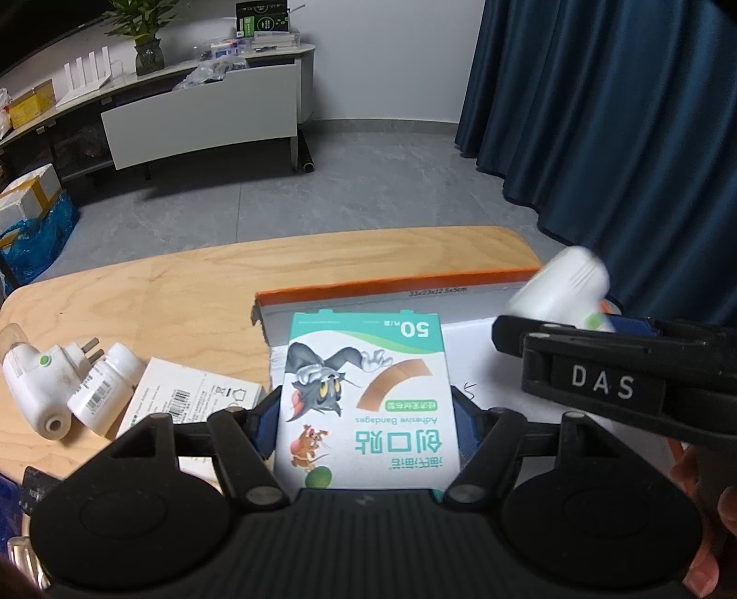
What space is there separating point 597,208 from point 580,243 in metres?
0.141

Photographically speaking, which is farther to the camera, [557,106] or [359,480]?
[557,106]

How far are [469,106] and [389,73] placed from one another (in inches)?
14.17

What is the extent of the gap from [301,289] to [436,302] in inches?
3.41

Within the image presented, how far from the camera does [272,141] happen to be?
1266 mm

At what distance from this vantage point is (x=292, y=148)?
1.033 metres

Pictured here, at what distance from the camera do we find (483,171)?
1257 millimetres

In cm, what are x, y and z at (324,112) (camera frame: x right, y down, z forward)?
(-19.7, -86.4, 127.6)

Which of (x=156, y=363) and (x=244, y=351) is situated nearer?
(x=156, y=363)

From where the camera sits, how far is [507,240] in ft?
1.053

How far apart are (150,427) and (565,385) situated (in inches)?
5.57

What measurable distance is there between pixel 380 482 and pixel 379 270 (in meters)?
0.198

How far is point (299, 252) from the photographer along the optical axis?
0.282 meters

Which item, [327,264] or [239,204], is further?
[239,204]

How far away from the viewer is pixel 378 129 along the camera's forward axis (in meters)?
1.384

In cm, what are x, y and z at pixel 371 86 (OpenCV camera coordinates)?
(0.3, -95.9, 121.5)

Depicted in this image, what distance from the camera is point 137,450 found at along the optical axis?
7.2 centimetres

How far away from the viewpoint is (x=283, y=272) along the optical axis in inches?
10.48

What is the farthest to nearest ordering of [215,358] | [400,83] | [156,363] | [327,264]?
[400,83] > [327,264] > [215,358] > [156,363]

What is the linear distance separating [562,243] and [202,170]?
1310mm

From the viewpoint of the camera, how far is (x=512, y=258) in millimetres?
302

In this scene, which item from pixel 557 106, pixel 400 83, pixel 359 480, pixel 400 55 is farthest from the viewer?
pixel 400 83

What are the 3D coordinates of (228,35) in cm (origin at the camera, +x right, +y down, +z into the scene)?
(-52.6, -103.2, 87.1)
